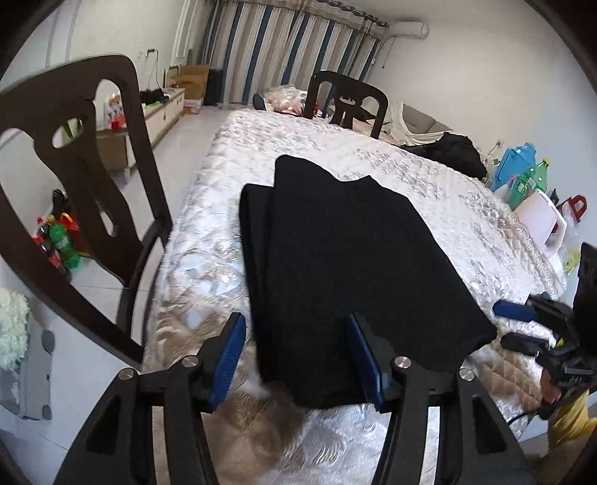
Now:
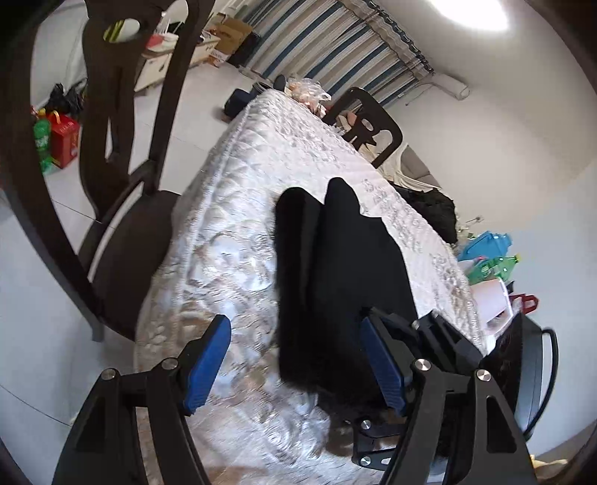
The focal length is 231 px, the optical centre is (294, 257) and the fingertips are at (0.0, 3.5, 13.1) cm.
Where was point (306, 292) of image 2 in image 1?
[263, 282]
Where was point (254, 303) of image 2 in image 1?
[222, 306]
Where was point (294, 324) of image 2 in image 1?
[262, 315]
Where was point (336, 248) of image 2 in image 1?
[289, 224]
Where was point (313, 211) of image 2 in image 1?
[260, 199]
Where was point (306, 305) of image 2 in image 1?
[262, 295]
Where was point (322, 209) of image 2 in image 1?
[270, 194]
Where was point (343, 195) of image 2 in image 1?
[293, 171]
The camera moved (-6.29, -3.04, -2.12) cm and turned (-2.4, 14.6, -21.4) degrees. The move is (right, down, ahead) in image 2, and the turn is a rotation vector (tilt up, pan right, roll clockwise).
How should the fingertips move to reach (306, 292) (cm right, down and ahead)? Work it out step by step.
Match in image 1: (263, 282)
Lens distortion: small
Without the rotation = (263, 282) rotated by (2.4, -14.6, 21.4) degrees = (195, 249)
Shift in x = 195 - 306 = -111 px
Pixels from centre = 195 - 294 = -99 px
Depth = (focal length · move right - pixels from centre · move ahead) / shift = (231 · (-6.29) - (-99) · (-2.12)) / (-111) = (-1452.99 - 209.88) / (-111) = -1662.87 / (-111) = 15.0 cm
Right of the camera = (x - centre x) · depth / focal length = (306 - 294) · 15.0 / 231 = 0.8 cm
Down from the camera = (y - centre y) · depth / focal length = (292 - 257) · 15.0 / 231 = 2.3 cm
From the fingertips = (right, down, depth) - fingertips = (0.8, 2.3, 15.0) - (0.0, 3.5, 13.1) = (0.8, -1.2, 1.9) cm
Between the fingers? no
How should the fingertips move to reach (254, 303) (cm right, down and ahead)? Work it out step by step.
Match in image 1: (222, 306)
Lens distortion: small
Without the rotation = (222, 306) rotated by (2.4, -14.6, 21.4) degrees = (139, 257)
Shift in x = 139 - 254 = -115 px
Pixels from centre = 139 - 294 = -155 px
Depth = (focal length · move right - pixels from centre · move ahead) / shift = (231 · (-6.29) - (-155) · (-2.12)) / (-115) = (-1452.99 - 328.6) / (-115) = -1781.59 / (-115) = 15.5 cm
Right of the camera = (x - centre x) · depth / focal length = (254 - 294) · 15.5 / 231 = -2.7 cm
Down from the camera = (y - centre y) · depth / focal length = (303 - 257) · 15.5 / 231 = 3.1 cm
From the fingertips = (right, down, depth) - fingertips = (-2.7, 3.1, 15.5) - (0.0, 3.5, 13.1) = (-2.7, -0.4, 2.4) cm
Between the fingers? no
